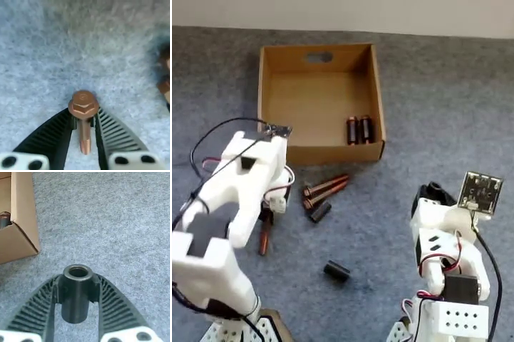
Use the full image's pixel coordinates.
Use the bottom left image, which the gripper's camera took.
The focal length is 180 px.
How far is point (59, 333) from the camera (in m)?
0.184
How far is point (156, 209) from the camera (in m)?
0.249
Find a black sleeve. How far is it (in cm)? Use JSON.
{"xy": [75, 290], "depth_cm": 11.1}
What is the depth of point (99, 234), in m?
0.237
